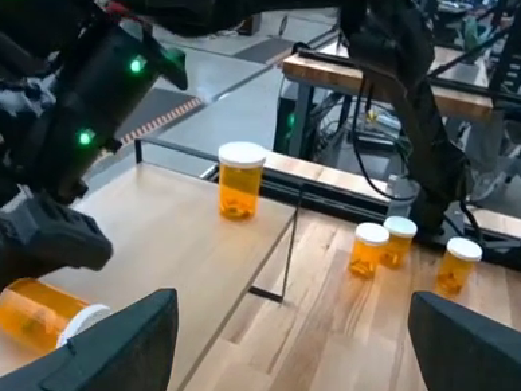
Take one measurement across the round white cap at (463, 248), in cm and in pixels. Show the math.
True size ~ 4.5 cm
Edges: (447, 243), (481, 255)
Size in the image = sqrt((481 - 447)**2 + (255 - 243)**2) = 36 px
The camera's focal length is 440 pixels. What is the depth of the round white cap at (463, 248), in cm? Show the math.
Distance = focal length * true size / size in the image = 440 * 4.5 / 36 = 55.0 cm
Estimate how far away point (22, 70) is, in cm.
26.0
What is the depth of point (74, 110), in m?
0.272
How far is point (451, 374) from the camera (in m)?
0.088
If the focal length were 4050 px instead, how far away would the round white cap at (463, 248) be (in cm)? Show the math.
Distance = focal length * true size / size in the image = 4050 * 4.5 / 36 = 506.2 cm
